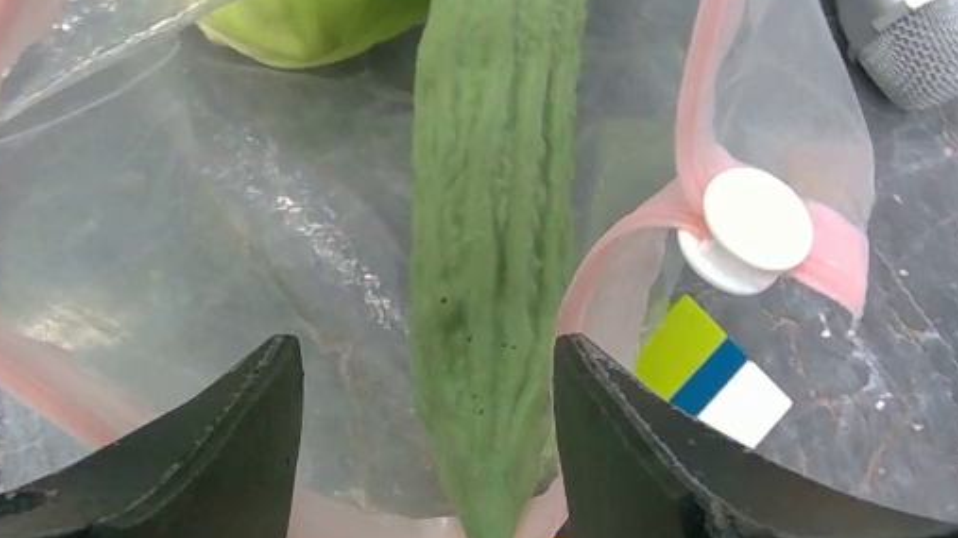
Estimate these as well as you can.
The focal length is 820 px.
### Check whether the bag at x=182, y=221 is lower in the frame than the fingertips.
no

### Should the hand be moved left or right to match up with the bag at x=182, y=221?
left

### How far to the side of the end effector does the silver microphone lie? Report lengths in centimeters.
right 17.7cm

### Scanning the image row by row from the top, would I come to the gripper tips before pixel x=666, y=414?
yes

